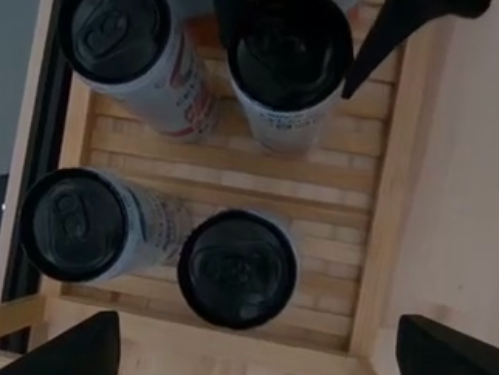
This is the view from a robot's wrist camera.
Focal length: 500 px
- grip width for the black-topped can located at (239, 262): 5.4 centimeters.
- estimated depth of the black-topped can located at (239, 262): 22.8 centimeters.
